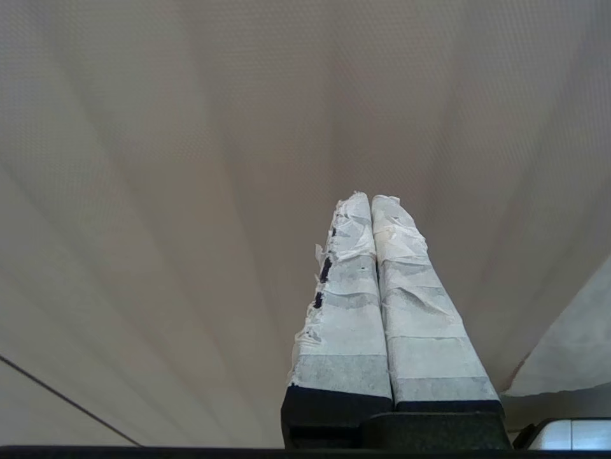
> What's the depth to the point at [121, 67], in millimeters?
192
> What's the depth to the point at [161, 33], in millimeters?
181
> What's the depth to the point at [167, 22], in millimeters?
178
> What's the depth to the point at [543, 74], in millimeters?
192
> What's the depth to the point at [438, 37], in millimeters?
184
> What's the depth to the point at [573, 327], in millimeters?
342
